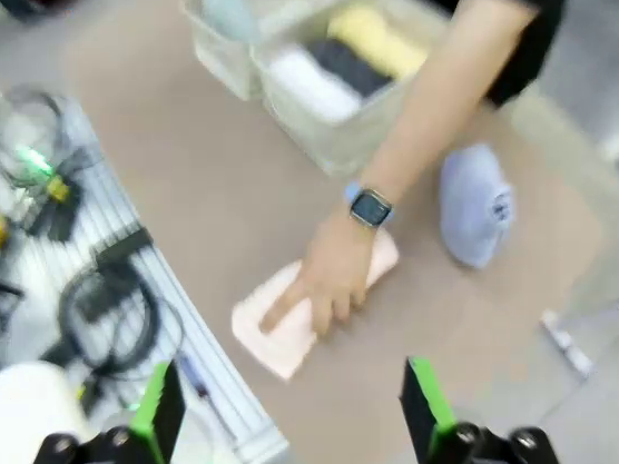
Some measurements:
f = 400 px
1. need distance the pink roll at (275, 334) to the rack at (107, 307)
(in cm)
42.7 centimeters
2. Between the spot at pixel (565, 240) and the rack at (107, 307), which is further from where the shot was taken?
the rack at (107, 307)
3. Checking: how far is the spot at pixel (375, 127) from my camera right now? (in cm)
55.6 centimeters
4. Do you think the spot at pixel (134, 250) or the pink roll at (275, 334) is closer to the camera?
the pink roll at (275, 334)
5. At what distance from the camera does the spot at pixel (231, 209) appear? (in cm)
61.6 centimeters
